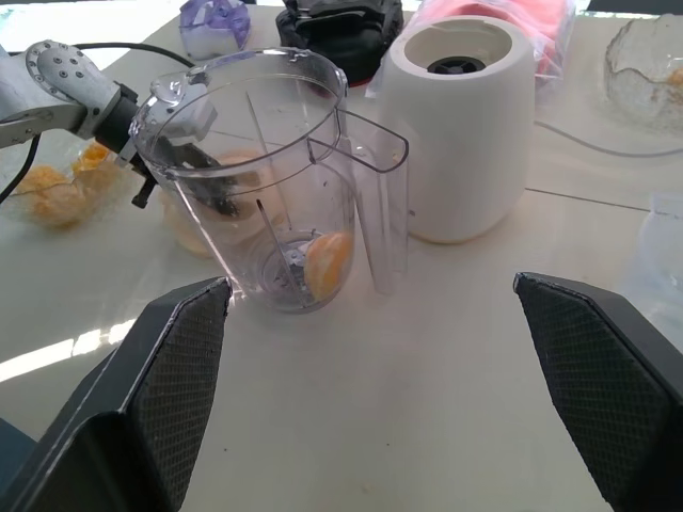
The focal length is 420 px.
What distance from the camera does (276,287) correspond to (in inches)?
13.13

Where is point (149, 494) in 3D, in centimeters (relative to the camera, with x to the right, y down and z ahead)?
(-2.7, 3.5, 6.1)

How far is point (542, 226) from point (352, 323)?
7.70 inches

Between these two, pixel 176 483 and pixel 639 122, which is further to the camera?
pixel 639 122

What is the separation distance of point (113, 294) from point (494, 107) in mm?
379

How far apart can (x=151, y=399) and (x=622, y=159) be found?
0.487m

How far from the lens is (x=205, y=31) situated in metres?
0.675

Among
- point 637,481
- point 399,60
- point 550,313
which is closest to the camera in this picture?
point 637,481

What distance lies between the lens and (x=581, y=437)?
7.5 cm

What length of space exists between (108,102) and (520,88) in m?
0.323

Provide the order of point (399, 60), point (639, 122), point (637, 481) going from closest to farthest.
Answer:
point (637, 481)
point (399, 60)
point (639, 122)

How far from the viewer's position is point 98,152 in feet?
1.660

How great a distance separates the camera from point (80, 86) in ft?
1.083

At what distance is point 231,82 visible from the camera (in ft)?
0.976

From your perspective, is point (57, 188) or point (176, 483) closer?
point (176, 483)

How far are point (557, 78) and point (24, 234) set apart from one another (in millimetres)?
660

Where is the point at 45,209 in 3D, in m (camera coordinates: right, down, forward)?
(-0.316, -0.050, 0.451)

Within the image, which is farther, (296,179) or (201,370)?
(296,179)

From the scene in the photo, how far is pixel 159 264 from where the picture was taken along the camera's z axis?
42.6 cm

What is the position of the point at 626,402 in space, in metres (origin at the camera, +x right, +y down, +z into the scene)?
(0.044, 0.022, 0.063)

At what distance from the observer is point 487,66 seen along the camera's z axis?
310 millimetres

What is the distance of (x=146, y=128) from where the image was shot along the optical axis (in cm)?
26.0

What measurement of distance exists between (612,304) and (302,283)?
0.264m
